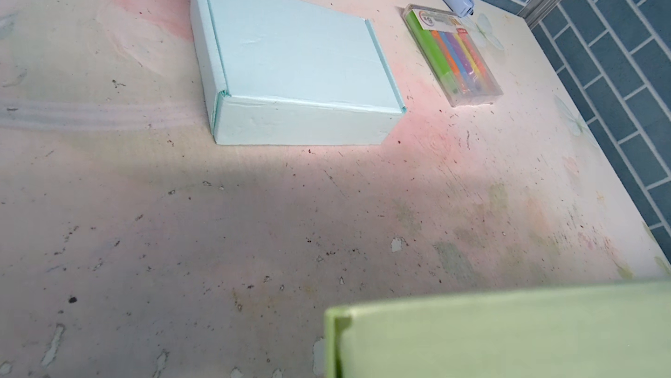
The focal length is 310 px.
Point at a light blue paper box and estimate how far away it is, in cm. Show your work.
Position in the image: (299, 84)
Edges: (297, 144), (298, 0)
Size in the image = sqrt((298 - 297)^2 + (144 - 0)^2) = 144 px
Actual size: about 11.2 cm
Depth = focal length * actual size / size in the image = 310 * 11.2 / 144 = 24.1 cm
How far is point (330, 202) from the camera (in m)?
0.247
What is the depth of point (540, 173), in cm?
43.1
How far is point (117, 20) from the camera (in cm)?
22.5
